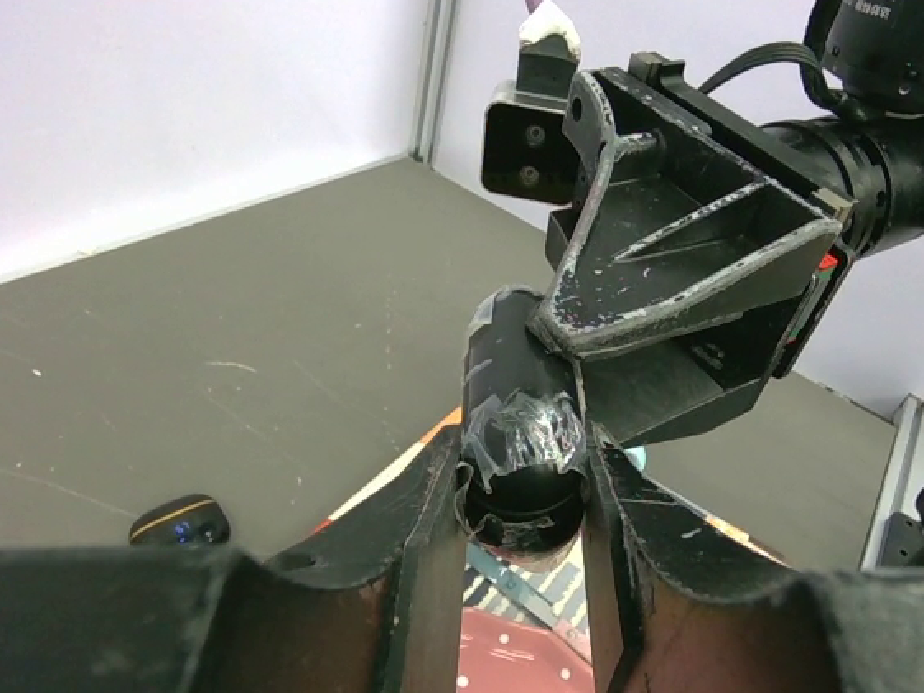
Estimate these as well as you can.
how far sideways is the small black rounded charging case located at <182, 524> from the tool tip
0.211 m to the left, more or less.
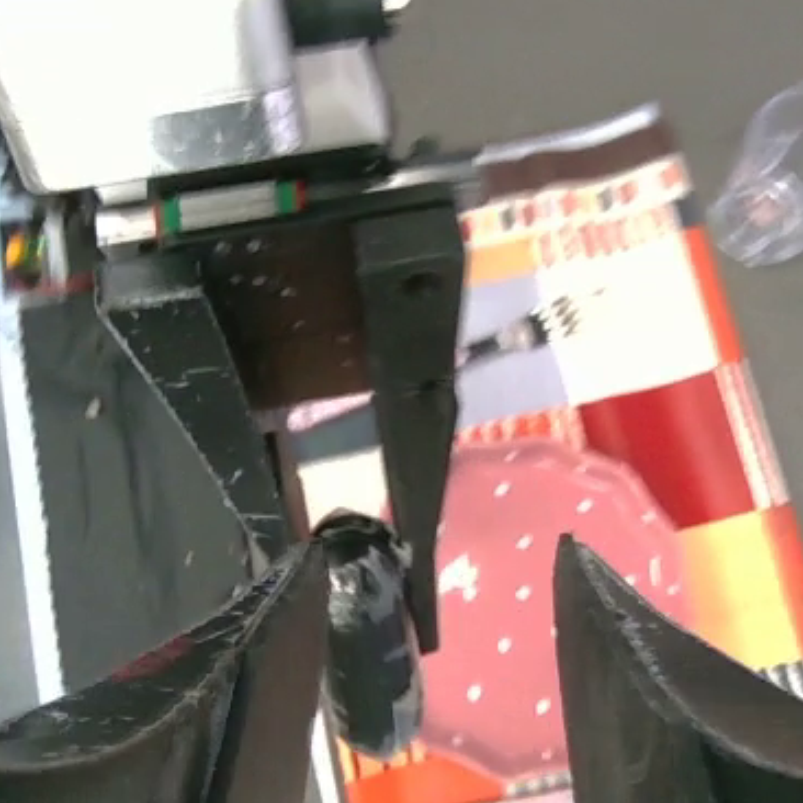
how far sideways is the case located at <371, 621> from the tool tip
0.019 m to the left, more or less.
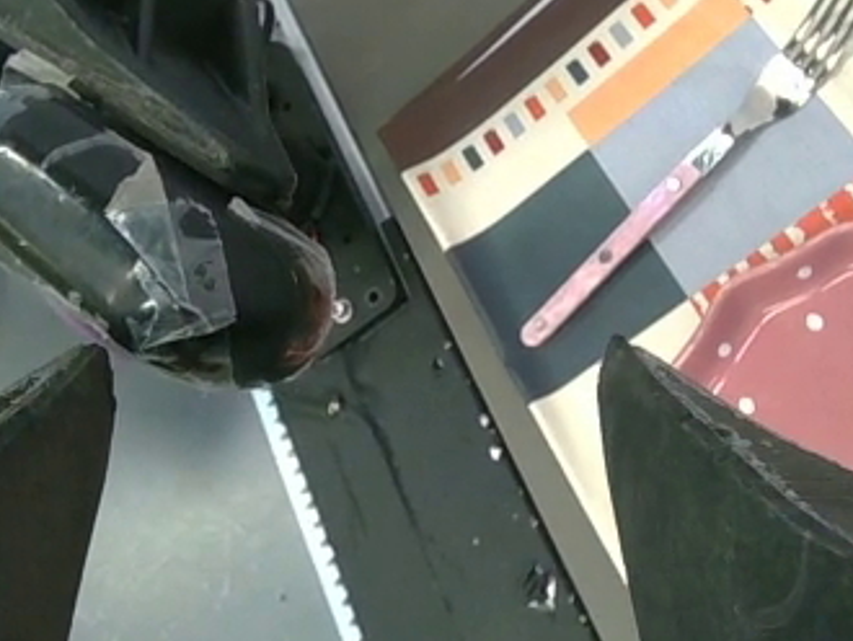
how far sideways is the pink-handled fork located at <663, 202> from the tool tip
0.134 m to the right, more or less.
